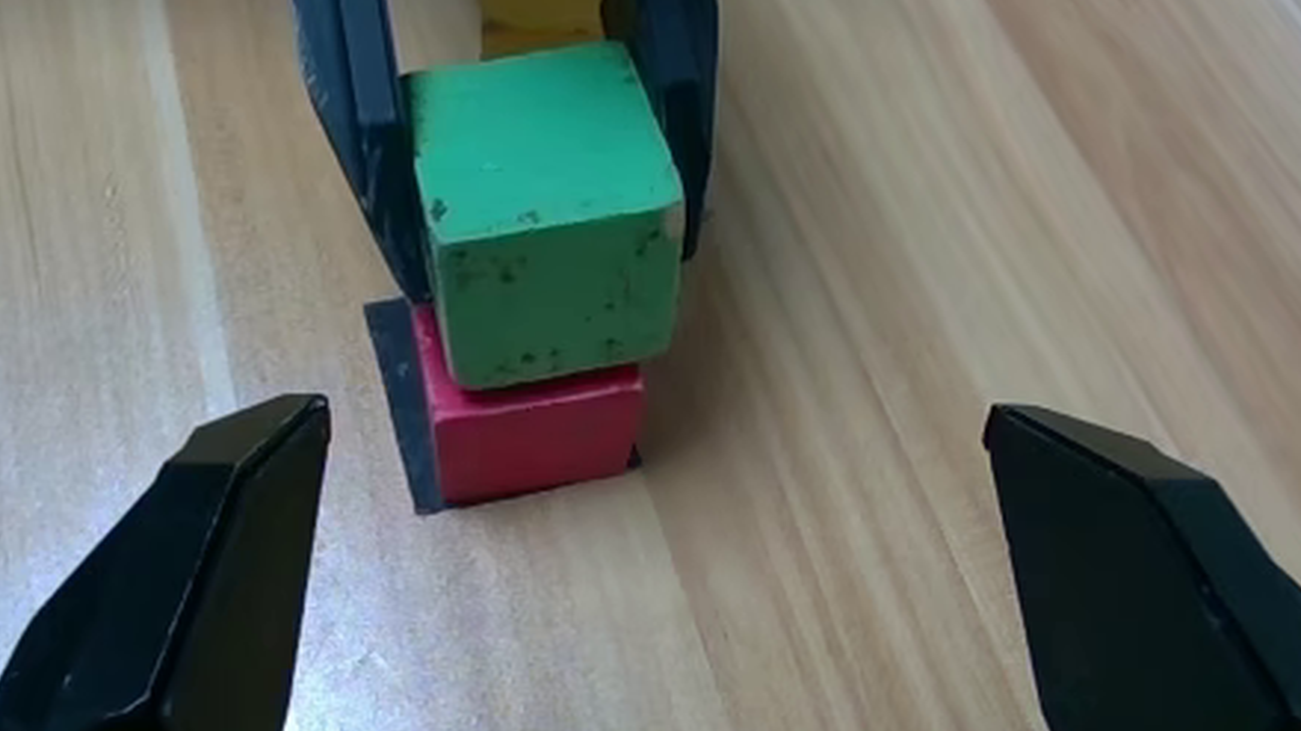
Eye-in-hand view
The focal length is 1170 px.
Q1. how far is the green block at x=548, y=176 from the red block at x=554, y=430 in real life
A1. About 53 mm.

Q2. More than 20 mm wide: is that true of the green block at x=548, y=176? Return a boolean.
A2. True

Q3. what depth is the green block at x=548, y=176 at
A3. About 192 mm.

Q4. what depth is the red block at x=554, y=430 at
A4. About 222 mm.

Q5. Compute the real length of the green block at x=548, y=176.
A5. About 57 mm.

